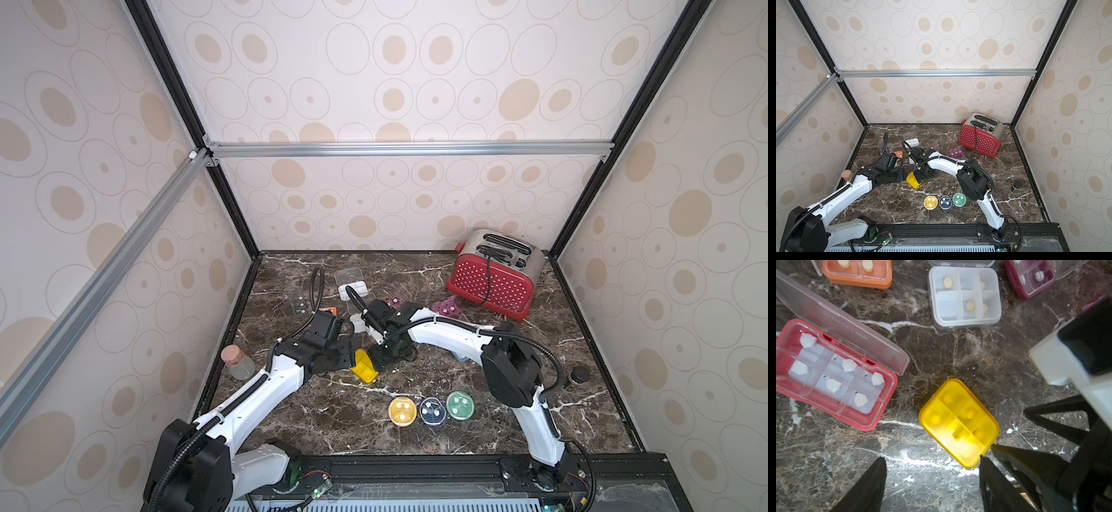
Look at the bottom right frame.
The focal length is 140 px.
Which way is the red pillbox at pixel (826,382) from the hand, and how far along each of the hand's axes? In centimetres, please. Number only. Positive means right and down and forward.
[-11.3, -2.4, +7.4]
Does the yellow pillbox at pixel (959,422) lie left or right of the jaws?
right
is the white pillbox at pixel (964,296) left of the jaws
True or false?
False.
